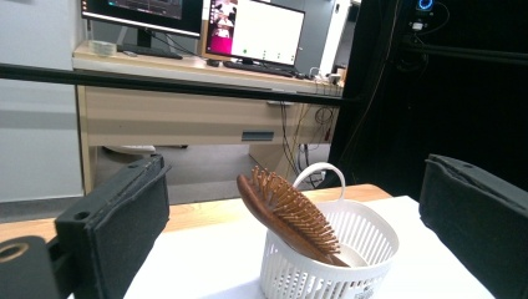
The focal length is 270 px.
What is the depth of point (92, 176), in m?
1.417
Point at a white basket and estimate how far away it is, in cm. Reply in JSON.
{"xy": [295, 277], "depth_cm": 27.4}
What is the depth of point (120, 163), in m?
1.755
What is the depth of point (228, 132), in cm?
156.0
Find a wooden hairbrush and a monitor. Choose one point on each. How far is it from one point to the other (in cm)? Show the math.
Wooden hairbrush: at (279, 206), depth ≈ 23.7 cm
Monitor: at (253, 28), depth ≈ 168.1 cm
Difference across the image ≈ 81.1 cm
Depth difference = 168.1 - 23.7 = 144.4 cm
Straight-line distance = √(difference across the image² + depth difference²) = √(81.1² + 144.4²) = 165.6 cm
